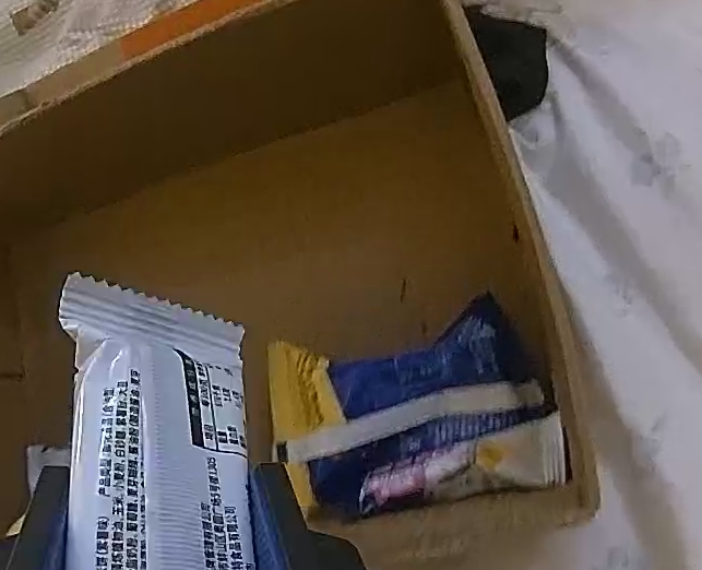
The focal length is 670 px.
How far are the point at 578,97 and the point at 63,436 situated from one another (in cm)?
32.9

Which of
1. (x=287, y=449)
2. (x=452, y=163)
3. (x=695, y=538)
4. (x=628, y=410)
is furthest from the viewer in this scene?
(x=452, y=163)

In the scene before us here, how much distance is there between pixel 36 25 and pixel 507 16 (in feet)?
1.505

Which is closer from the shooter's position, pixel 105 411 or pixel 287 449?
pixel 105 411

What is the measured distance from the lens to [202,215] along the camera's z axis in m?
0.325

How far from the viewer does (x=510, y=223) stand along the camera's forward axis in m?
0.287

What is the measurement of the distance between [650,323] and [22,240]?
331 mm

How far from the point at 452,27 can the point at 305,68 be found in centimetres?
7.5

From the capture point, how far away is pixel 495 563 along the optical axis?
24.6 centimetres

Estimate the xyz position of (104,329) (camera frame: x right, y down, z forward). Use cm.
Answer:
(-4.6, 0.8, 12.0)

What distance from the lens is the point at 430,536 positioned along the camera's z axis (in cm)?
21.4

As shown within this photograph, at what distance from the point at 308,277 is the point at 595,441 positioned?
0.146 m

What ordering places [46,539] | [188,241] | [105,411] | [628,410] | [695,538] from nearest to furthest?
1. [46,539]
2. [105,411]
3. [695,538]
4. [628,410]
5. [188,241]

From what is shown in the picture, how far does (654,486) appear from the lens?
0.749ft

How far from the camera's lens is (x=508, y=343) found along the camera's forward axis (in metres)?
0.264

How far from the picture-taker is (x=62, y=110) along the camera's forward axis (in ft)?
0.792

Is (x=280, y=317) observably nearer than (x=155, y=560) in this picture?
No

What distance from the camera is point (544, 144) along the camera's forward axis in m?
0.334

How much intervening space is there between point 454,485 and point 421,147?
0.482ft

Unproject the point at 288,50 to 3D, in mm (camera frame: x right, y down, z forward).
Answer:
(-20, -89, 245)

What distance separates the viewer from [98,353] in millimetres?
115

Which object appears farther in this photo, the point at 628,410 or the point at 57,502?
the point at 628,410

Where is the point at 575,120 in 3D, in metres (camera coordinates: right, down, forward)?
(0.121, -0.083, 0.331)
